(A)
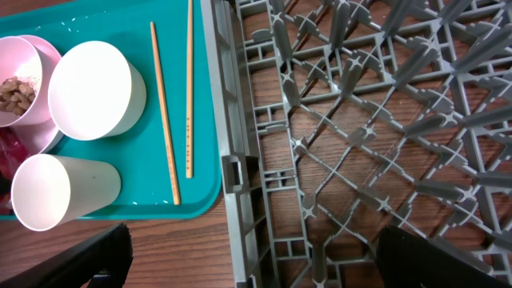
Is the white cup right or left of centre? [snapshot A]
left
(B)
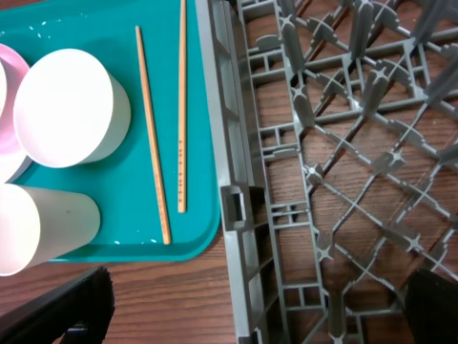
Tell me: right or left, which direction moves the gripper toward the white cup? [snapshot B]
left
